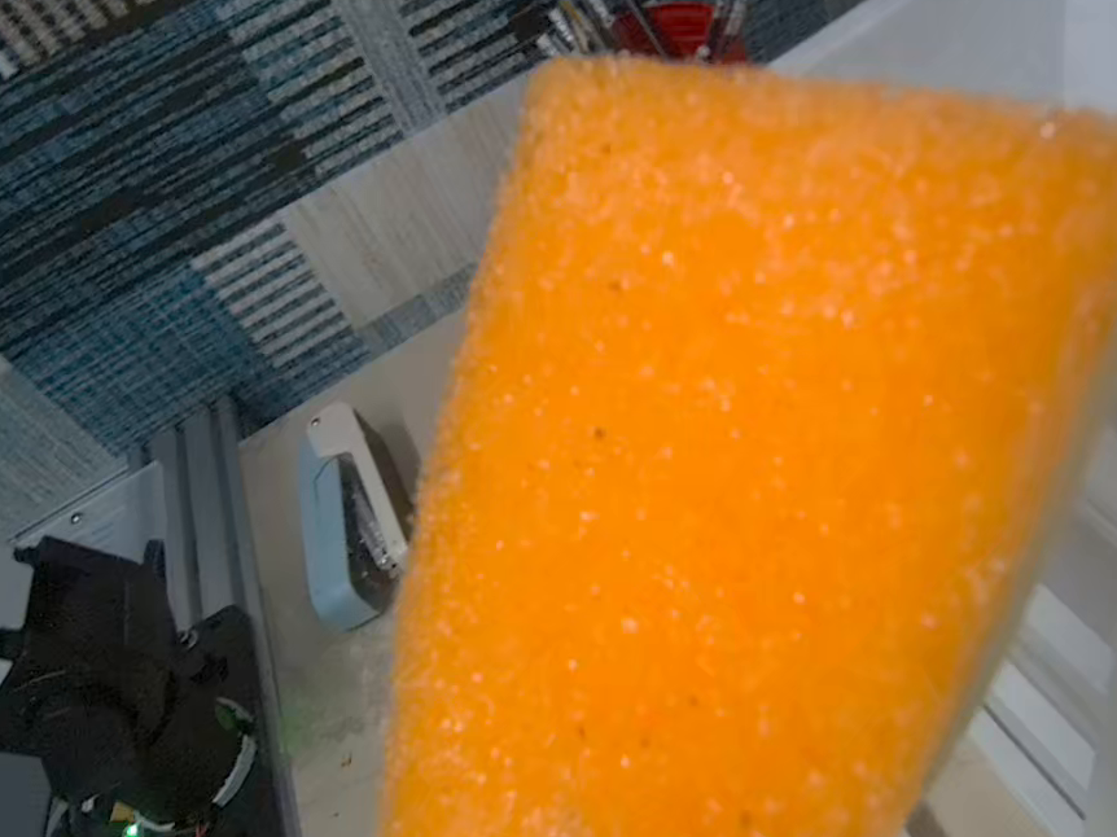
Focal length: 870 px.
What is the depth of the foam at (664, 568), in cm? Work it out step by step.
Real size: about 6.7 cm
Opposite edges: (422, 503), (998, 658)
Apparent size = sqrt((998 - 422)^2 + (658 - 503)^2) = 596 px
Depth = focal length * real size / apparent size = 870 * 6.7 / 596 = 9.8 cm
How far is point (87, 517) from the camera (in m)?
0.67
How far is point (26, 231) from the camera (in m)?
0.59
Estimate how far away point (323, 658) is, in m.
0.52
